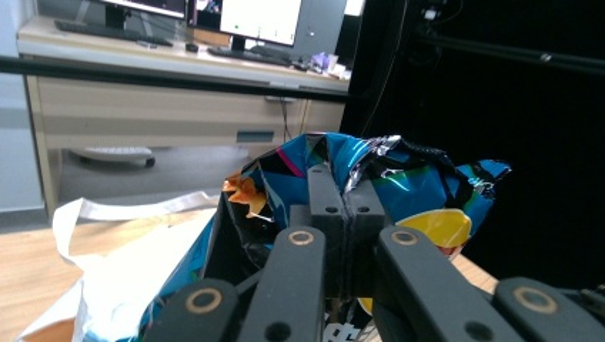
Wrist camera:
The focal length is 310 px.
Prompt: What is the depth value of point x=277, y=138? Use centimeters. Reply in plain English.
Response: The estimated depth of point x=277, y=138 from the camera is 171.6 cm.

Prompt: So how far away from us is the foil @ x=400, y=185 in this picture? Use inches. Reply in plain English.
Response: Looking through the camera, the foil @ x=400, y=185 is about 4.5 in away.

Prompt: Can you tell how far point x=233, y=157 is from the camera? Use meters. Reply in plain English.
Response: The camera sees point x=233, y=157 at a depth of 2.270 m.

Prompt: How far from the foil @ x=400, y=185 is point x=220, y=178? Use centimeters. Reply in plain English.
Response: From point x=220, y=178 to the foil @ x=400, y=185 it is 192.6 cm.

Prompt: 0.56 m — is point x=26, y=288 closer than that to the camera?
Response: Yes

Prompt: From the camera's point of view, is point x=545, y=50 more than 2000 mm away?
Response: No

